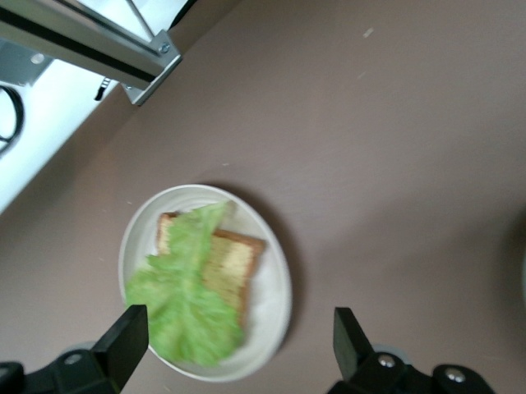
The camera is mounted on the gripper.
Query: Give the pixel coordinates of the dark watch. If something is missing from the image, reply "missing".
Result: missing
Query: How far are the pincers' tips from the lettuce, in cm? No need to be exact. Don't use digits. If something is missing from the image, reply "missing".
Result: sixteen centimetres
